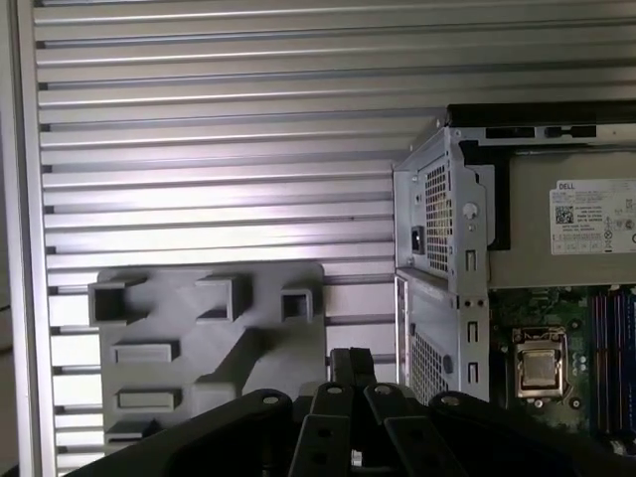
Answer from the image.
Estimate the true distance between the spot at pixel (159, 353) and the spot at pixel (542, 168). In centimetres, please.
=> Just about 34.7 centimeters.
Estimate the true distance between the spot at pixel (263, 65) and the spot at pixel (539, 15). In centimetres, please.
=> Just about 26.5 centimeters.
Estimate the true distance between the spot at pixel (320, 14) and the spot at pixel (313, 254). In centimetres, please.
=> Just about 22.9 centimeters.
Guess how far the spot at pixel (320, 14) is from the lens. In centimetres, please.
=> Looks like 37.1 centimeters.
which is nearer, the spot at pixel (542, 168) or the spot at pixel (313, 254)
=> The spot at pixel (542, 168) is in front.
How far back from the lens is the spot at pixel (215, 164) (centimetres)?
=> Estimated at 37.8 centimeters.
The spot at pixel (159, 353) is how far from the camera (centimetres)?
=> The depth is 36.9 centimeters.
distance camera the spot at pixel (539, 15)
In centimetres, please.
=> That's 36.8 centimeters.
